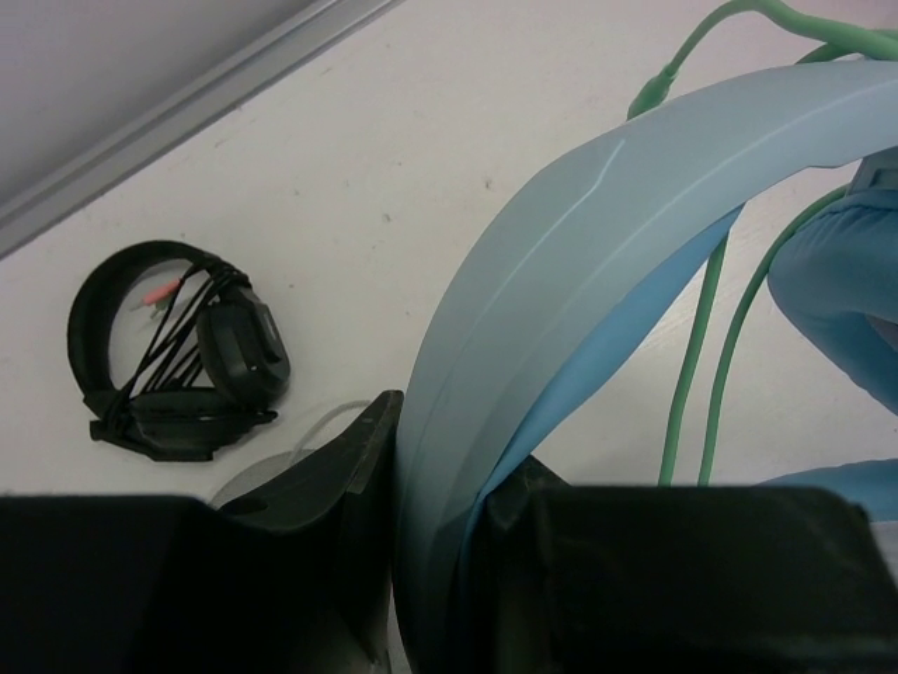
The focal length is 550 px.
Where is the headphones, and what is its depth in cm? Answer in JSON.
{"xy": [176, 420], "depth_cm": 38.5}
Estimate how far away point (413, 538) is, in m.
0.086
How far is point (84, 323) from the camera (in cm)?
44.2
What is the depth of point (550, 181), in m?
0.087
